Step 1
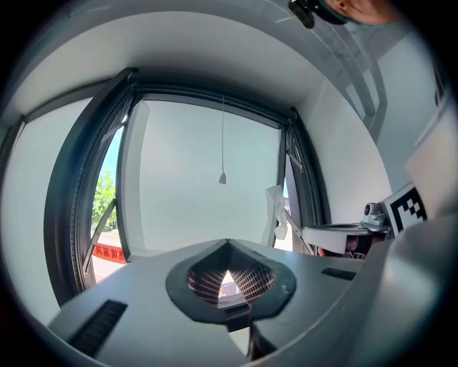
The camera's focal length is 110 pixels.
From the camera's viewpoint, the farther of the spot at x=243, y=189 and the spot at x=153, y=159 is the spot at x=243, y=189.
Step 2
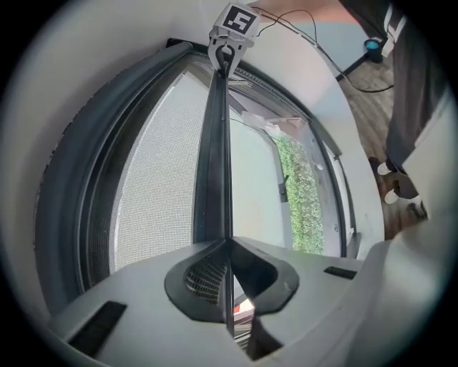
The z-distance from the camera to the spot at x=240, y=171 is 42.2 centimetres.
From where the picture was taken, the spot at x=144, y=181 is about 18.7 centimetres away.
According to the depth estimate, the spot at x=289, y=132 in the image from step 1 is 52.8 centimetres from the camera.
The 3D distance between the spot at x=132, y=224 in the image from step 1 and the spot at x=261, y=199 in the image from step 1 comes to 63.6 centimetres.
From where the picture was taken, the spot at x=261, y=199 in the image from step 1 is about 56.2 centimetres away.
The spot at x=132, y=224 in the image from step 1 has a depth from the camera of 36.5 centimetres.
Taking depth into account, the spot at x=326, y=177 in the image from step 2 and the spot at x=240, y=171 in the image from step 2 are 48.9 centimetres apart.
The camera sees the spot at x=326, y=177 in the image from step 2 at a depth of 47.1 centimetres.
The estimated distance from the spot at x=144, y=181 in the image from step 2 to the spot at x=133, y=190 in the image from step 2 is 2.9 centimetres.
